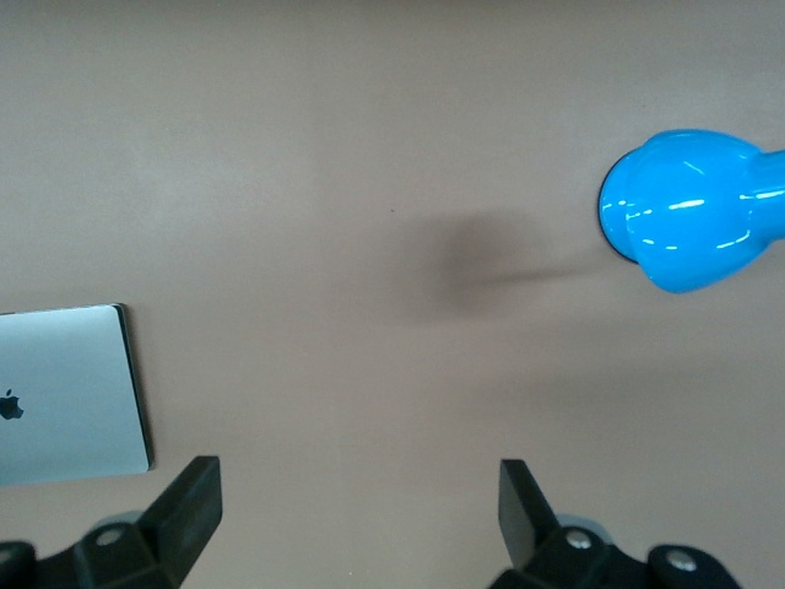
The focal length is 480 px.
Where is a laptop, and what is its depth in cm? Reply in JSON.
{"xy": [71, 417], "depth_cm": 57.0}
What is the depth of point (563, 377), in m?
0.582
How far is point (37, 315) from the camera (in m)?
0.552
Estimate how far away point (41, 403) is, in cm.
56.6
